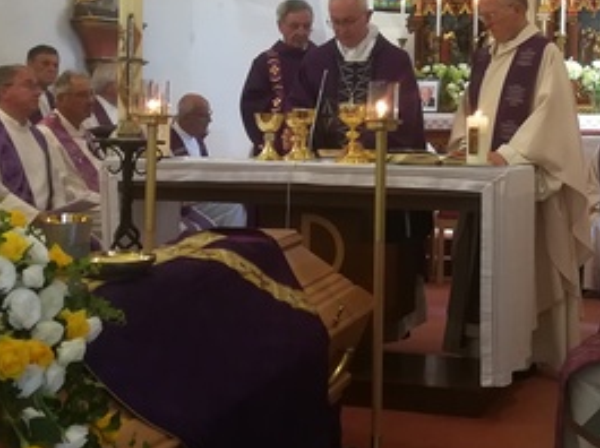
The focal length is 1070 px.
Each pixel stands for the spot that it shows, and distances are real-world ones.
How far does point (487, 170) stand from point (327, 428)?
5.54ft

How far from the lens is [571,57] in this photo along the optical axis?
38.8 ft

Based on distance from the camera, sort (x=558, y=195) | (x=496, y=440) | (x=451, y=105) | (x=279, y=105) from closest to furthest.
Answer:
(x=496, y=440) → (x=558, y=195) → (x=279, y=105) → (x=451, y=105)

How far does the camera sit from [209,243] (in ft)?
10.4

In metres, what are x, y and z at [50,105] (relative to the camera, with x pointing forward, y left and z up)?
(8.50, 1.94, 0.93)

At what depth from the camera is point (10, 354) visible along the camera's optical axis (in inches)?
70.3

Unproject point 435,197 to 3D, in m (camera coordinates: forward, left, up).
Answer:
(4.47, -0.57, 0.11)

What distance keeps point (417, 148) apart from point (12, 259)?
3.99m

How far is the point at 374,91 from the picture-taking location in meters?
4.07

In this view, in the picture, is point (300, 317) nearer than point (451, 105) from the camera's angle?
Yes

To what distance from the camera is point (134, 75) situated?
404cm

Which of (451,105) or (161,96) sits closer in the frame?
(161,96)

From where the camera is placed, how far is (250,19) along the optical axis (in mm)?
12529

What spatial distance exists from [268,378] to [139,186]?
2.64m

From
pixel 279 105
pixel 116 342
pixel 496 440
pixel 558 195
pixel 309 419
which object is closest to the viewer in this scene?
pixel 116 342

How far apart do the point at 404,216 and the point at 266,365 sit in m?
2.63

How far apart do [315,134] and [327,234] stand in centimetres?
101

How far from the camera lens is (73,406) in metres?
1.98

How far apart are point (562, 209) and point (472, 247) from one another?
0.56m

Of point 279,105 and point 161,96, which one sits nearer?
point 161,96

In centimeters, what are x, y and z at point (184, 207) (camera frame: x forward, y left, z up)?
(670, 71, 11)

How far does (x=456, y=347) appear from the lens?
4876mm

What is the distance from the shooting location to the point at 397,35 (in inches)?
565
